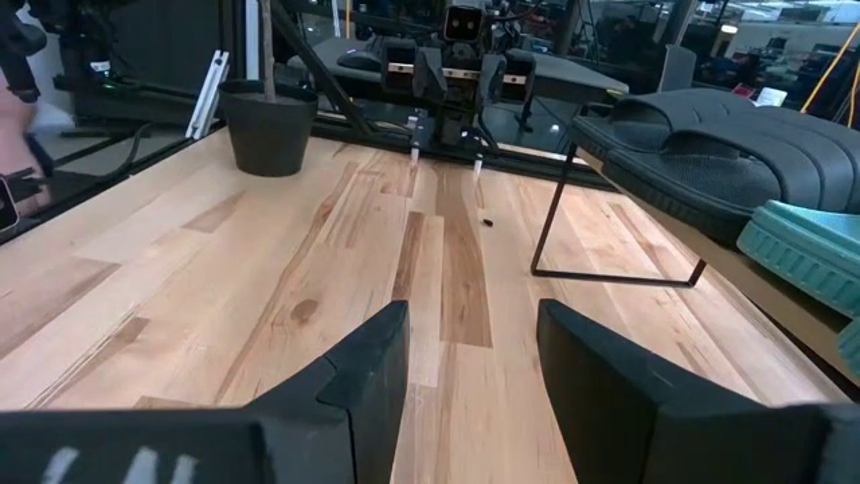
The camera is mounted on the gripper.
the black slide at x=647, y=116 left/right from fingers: Right by 15 centimetres.
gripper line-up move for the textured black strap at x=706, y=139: Right by 15 centimetres and up by 2 centimetres.
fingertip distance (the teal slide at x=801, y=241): 15 centimetres.
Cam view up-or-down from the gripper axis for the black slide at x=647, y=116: Up.
